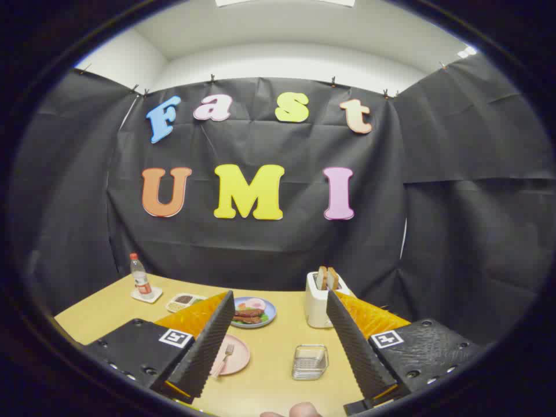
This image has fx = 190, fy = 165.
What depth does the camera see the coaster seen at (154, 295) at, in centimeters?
55 cm, roughly.
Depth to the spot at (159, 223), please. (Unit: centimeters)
The spot at (159, 223) sits about 84 cm away.
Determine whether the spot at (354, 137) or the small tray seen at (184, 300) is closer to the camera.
I'd say the small tray seen at (184, 300).
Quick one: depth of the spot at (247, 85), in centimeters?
It's 87 cm away.
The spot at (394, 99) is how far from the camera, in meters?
Roughly 0.86 m.
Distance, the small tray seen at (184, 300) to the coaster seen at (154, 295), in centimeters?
roughly 14 cm
